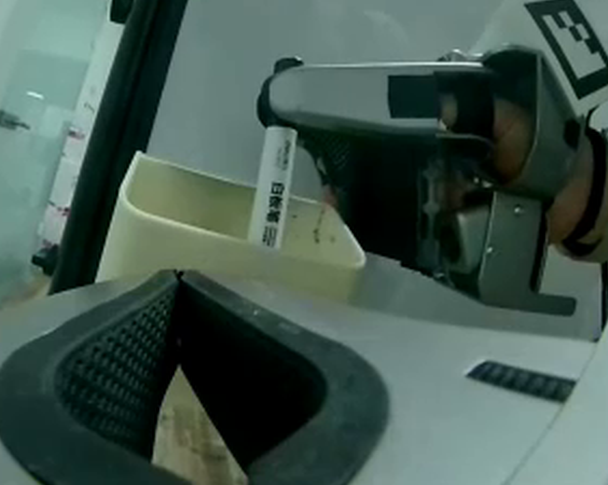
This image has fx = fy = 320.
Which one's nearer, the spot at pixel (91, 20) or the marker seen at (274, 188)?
The marker seen at (274, 188).

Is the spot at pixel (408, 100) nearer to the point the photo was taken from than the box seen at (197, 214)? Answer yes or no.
Yes.

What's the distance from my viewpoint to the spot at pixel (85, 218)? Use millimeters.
183 mm.

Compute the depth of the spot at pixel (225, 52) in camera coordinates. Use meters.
0.212 m.

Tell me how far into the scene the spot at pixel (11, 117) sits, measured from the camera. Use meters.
1.210 m.

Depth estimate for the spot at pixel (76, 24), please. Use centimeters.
153.2 cm.

